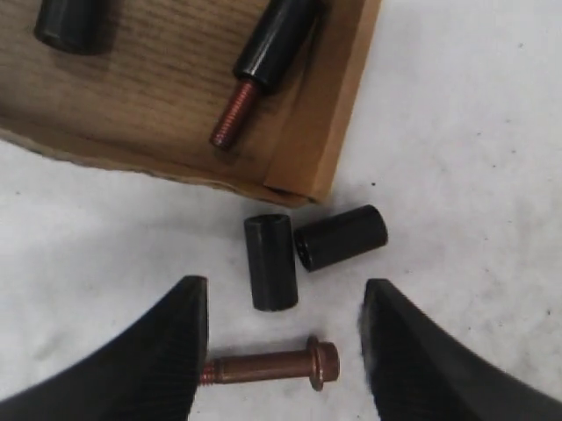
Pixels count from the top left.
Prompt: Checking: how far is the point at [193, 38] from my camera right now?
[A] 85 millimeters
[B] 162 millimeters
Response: B

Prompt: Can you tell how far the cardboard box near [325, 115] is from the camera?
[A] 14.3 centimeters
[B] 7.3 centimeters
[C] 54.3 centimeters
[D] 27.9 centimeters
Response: A

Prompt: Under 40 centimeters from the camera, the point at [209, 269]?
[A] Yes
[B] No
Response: A

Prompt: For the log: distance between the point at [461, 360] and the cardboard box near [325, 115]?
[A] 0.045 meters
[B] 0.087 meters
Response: B

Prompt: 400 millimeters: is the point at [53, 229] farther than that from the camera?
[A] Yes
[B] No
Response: B

